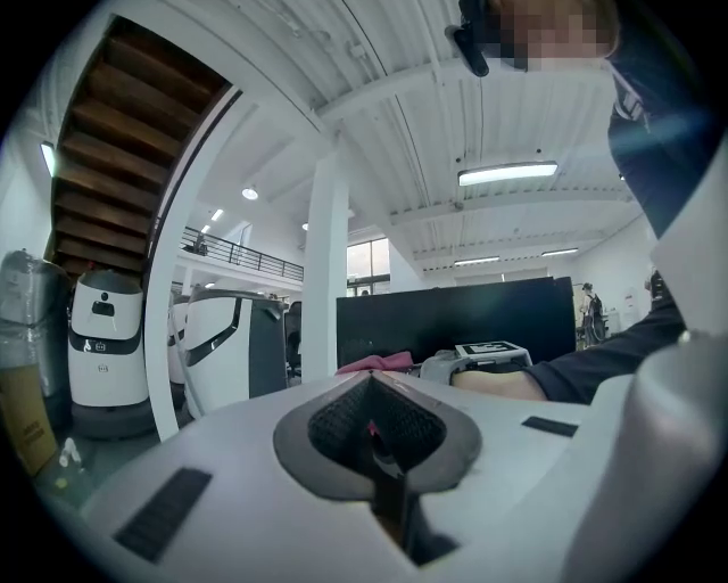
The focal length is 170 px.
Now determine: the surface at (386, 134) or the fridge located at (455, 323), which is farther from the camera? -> the surface at (386, 134)
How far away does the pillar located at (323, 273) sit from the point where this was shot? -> 3.7 ft
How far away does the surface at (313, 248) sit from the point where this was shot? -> 4.0 ft
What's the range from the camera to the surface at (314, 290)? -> 3.7 ft
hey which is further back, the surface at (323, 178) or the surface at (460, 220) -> the surface at (460, 220)
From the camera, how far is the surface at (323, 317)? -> 3.5 ft
